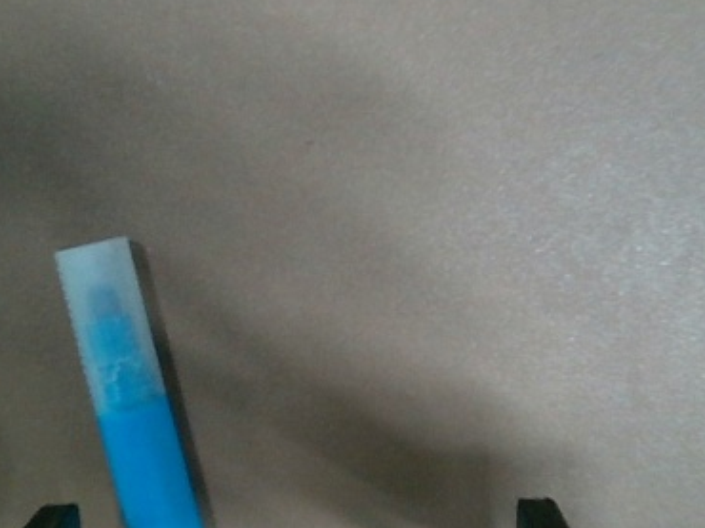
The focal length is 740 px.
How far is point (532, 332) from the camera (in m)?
0.15
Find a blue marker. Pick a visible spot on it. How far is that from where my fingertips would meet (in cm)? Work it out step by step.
Where the fingertips would meet: pixel (300, 515), depth ≈ 16.4 cm
Blue marker: pixel (155, 481), depth ≈ 15.1 cm
Forward = object depth − fingertip depth = 15.1 − 16.4 = -1.3 cm
Right of the fingertips ≈ -2.9 cm
Down from the fingertips ≈ -1.2 cm
Distance = √(forward² + right² + down²) = √((-1.3)² + (-2.9)² + (-1.2)²) = 3.4 cm
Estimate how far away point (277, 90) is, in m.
0.15
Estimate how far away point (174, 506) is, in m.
0.15
